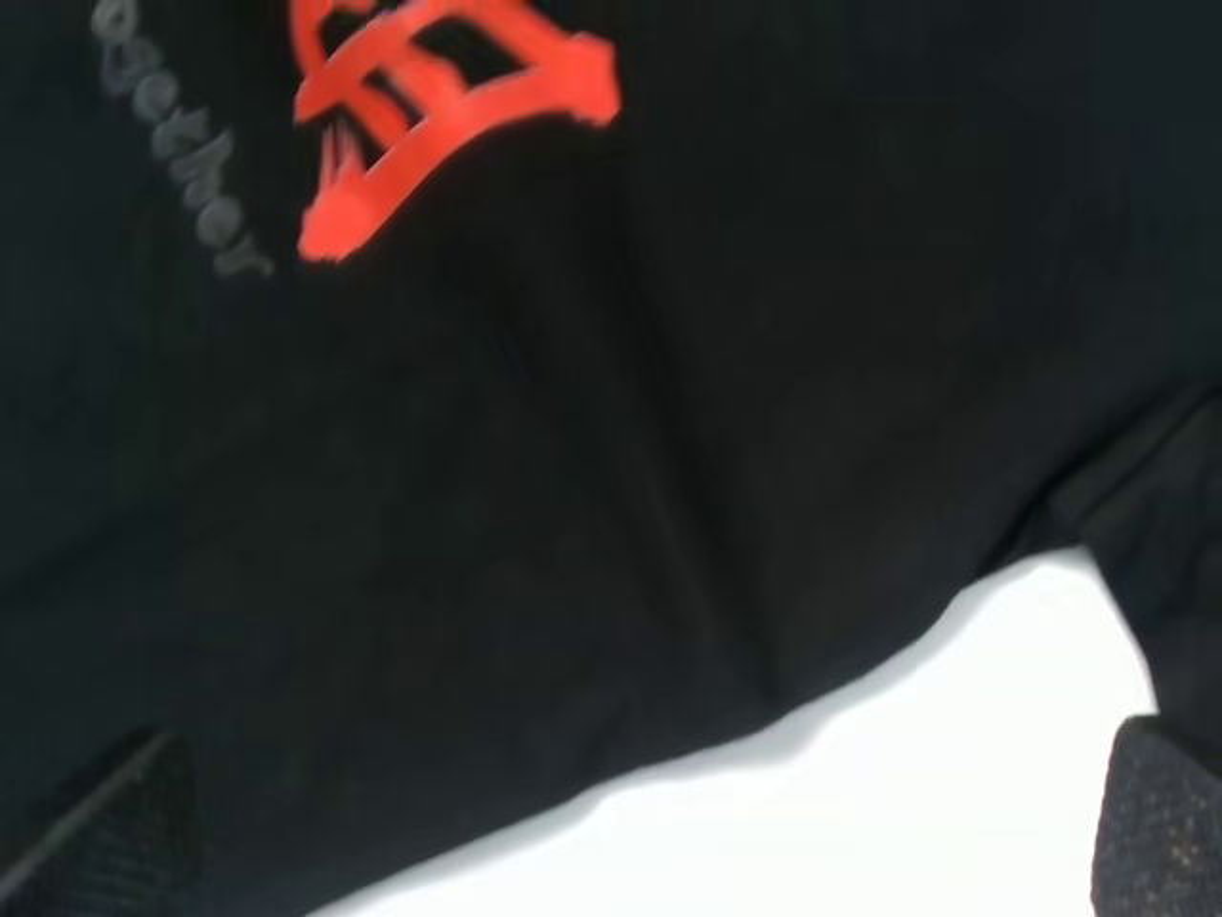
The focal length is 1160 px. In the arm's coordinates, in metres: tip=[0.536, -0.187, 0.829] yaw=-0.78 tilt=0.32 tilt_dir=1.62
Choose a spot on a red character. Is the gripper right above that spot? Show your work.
Red character: pixel (566, 77)
Spot straight below the gripper: (732, 537)
Error right in the picture: about -0.031 m
Error up in the picture: about 0.080 m
Picture right, in the arm's axes = (cos(yaw), sin(yaw)) = (cos(-0.78), sin(-0.78)) = (0.711, -0.703)
Picture up, in the arm's axes = (-sin(yaw), cos(yaw)) = (0.703, 0.711)
Move = error right * picture right + error up * picture up = -0.031 * (0.711, -0.703) + 0.080 * (0.703, 0.711) = (0.034, 0.079) m
Goal = tip + move = (0.536, -0.187) + (0.034, 0.079) = (0.570, -0.108) m
Distance to move = sqrt(0.034^2 + 0.079^2) = 0.086 m
Lined up (within 0.02 m)? 0.086 >= 0.02, so no
